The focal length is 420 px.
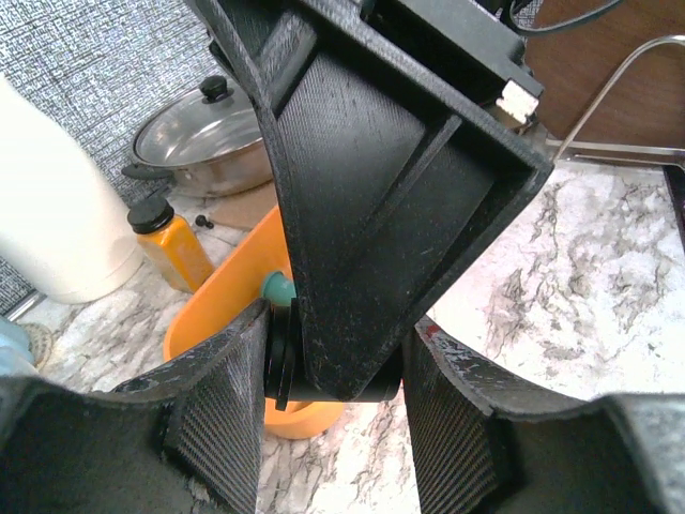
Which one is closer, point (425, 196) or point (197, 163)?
point (425, 196)

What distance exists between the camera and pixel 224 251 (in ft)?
1.67

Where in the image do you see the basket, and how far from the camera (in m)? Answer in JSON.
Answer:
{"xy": [219, 300], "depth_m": 0.393}

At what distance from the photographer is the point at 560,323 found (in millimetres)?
361

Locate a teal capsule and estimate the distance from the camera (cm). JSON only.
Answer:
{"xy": [278, 287], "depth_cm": 40.7}

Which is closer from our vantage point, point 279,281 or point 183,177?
point 279,281

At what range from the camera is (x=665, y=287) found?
366 millimetres

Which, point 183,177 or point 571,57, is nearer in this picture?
point 571,57

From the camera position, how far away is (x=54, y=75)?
52.0cm

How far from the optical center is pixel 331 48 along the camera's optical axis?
91mm

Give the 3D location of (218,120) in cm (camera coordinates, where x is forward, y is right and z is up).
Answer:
(66.3, -19.6, 21.9)

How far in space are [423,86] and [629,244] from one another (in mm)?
414

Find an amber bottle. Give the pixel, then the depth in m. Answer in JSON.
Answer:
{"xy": [172, 246], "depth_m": 0.420}

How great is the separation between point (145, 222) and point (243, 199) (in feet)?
0.57

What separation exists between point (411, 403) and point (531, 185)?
0.06 meters

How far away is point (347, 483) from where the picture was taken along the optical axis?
0.31 metres

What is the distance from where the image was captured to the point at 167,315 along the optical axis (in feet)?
1.49

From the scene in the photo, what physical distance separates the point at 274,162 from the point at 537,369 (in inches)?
12.58

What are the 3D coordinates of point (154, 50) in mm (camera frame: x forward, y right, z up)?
(615, -278, 308)

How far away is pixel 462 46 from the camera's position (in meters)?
0.10
